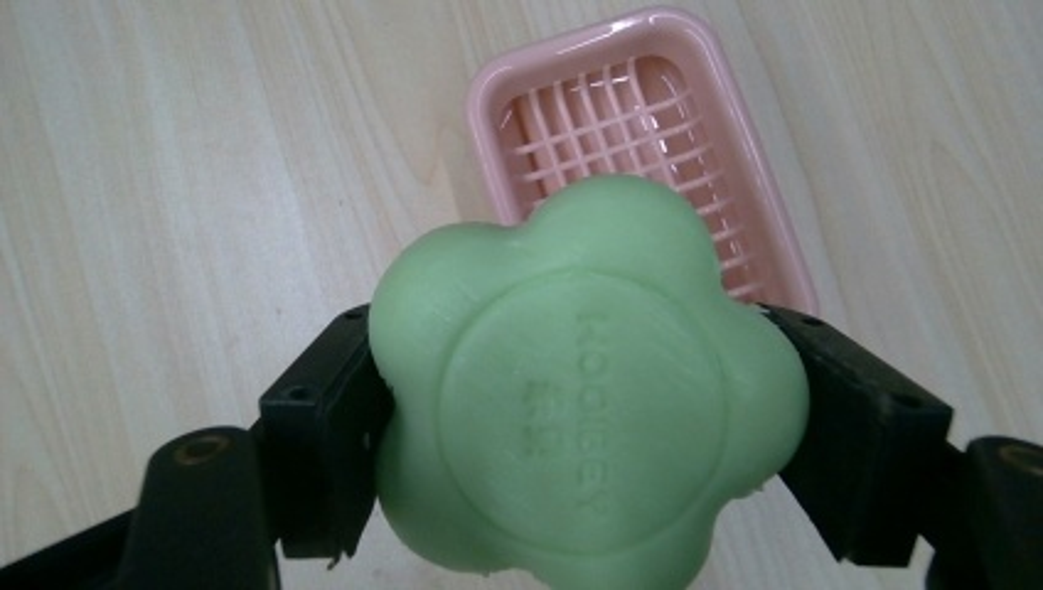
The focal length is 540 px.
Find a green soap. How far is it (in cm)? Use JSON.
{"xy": [598, 387], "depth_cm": 6.4}
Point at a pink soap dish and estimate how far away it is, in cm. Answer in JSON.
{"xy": [611, 102], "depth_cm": 18.3}
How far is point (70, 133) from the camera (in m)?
0.203
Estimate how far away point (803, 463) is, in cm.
8.0
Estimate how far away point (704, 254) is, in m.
0.069
